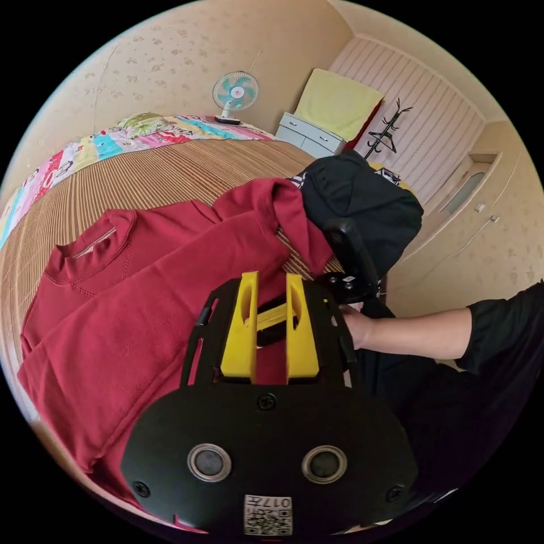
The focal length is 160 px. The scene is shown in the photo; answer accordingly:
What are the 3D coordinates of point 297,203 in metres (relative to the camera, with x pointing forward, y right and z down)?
(0.324, 0.051, -0.162)

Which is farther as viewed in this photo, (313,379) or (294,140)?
(294,140)

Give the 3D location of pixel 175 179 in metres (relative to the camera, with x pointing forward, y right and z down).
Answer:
(0.368, -0.296, -0.293)

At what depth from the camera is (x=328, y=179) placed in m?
0.343

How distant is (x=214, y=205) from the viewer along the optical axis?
31.6cm

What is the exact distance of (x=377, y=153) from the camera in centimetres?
167.3

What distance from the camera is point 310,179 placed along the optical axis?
0.364 m

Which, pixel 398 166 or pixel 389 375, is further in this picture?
pixel 398 166

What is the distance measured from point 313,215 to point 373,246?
0.574 feet

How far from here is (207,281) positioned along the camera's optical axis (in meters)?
0.206

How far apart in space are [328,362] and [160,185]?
528 millimetres

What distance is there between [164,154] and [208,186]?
1.129ft

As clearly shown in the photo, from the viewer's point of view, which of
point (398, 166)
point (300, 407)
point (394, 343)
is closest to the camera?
point (300, 407)

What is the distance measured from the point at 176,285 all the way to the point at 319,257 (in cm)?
28.7

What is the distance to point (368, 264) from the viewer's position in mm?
202

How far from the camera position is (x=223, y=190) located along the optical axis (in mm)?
408

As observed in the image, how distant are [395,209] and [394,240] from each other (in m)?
0.078

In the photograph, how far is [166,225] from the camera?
23.2 centimetres

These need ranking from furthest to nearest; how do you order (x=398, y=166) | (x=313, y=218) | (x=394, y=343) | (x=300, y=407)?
1. (x=398, y=166)
2. (x=313, y=218)
3. (x=394, y=343)
4. (x=300, y=407)

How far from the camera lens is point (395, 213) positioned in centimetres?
30.5

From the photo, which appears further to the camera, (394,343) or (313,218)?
(313,218)

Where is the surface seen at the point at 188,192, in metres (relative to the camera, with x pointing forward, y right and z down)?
(0.355, -0.229, -0.228)

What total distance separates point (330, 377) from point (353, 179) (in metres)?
0.421
